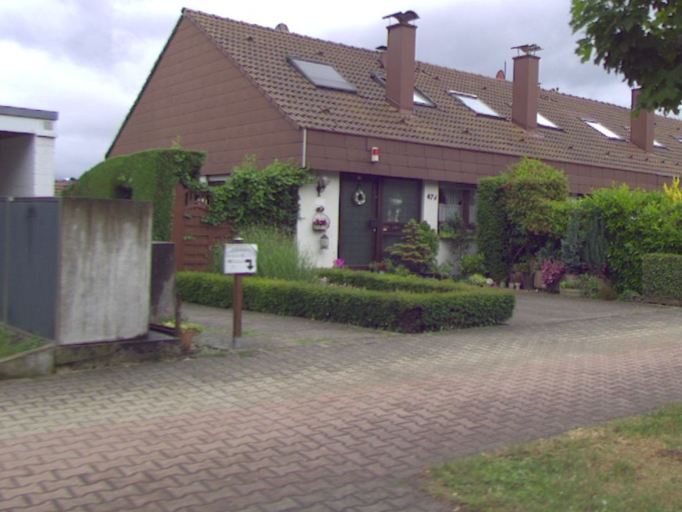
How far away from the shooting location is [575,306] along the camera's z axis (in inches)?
481

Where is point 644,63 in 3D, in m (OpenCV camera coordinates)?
(2.09, -1.27, 5.02)

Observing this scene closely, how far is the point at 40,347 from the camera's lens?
21.7 ft

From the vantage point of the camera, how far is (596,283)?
1434 centimetres

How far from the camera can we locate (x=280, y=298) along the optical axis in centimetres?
1114

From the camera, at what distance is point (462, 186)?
17.7 metres

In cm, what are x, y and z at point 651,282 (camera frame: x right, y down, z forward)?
(563, 46, 1334)

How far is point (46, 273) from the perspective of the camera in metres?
6.93

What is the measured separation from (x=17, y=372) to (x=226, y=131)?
11.5 metres

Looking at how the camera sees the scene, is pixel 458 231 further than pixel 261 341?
Yes

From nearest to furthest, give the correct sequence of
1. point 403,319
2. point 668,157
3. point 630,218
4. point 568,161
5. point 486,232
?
point 403,319, point 630,218, point 486,232, point 568,161, point 668,157

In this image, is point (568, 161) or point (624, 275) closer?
point (624, 275)

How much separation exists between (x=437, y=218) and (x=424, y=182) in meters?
0.84

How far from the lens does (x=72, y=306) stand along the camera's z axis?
22.3 feet

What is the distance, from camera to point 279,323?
10005 millimetres

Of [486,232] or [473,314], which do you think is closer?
[473,314]

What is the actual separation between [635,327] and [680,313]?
1841 mm

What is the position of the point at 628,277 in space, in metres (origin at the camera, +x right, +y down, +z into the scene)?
(5.60, 0.42, 14.31)

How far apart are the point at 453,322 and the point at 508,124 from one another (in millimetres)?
11992

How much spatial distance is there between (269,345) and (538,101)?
1542 centimetres

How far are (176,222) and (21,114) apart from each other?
14.0 ft

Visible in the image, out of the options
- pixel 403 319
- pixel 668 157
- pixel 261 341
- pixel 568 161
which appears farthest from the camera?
pixel 668 157

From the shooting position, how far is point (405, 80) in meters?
18.0
